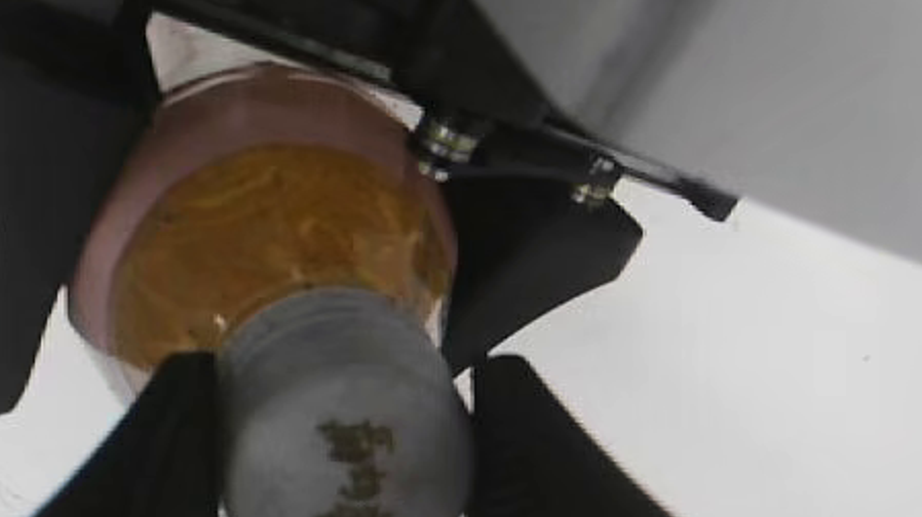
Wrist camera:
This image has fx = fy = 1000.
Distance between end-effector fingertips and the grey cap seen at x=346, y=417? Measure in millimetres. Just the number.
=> 19
